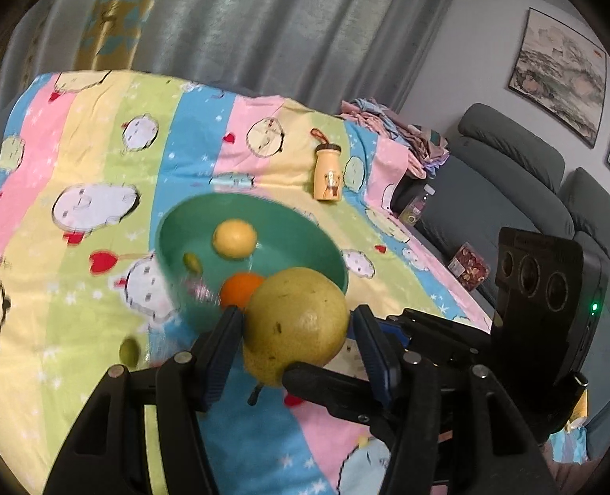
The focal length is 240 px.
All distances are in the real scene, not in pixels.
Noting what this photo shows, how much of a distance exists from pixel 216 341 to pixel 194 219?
0.748ft

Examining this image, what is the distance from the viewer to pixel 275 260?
1.134 feet

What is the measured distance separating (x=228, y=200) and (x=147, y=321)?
0.604 feet

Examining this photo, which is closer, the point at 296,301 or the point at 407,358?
the point at 407,358

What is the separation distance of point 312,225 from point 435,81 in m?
1.417

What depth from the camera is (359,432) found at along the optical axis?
183 millimetres

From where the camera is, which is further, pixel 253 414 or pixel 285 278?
pixel 253 414

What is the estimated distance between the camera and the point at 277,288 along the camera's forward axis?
0.114 meters

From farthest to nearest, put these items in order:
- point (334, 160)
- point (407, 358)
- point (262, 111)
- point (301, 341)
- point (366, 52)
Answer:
point (366, 52) → point (334, 160) → point (262, 111) → point (301, 341) → point (407, 358)

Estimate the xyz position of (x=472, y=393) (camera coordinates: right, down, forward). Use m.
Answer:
(0.053, 0.046, 0.053)

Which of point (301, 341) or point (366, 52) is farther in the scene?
point (366, 52)

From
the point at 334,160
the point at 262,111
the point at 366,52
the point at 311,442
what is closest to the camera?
the point at 311,442

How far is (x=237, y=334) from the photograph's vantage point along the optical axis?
0.339 ft

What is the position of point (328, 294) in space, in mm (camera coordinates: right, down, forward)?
(12, 23, 118)

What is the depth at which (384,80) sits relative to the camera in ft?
3.574

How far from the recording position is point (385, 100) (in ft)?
3.910

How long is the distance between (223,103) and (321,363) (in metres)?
0.541

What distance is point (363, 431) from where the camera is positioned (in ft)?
0.603

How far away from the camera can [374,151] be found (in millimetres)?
692

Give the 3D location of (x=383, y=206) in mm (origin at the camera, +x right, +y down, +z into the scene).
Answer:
(273, -142, 801)

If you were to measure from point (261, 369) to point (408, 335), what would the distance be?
96 millimetres

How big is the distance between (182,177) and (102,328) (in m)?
0.370

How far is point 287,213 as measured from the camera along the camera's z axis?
1.096ft
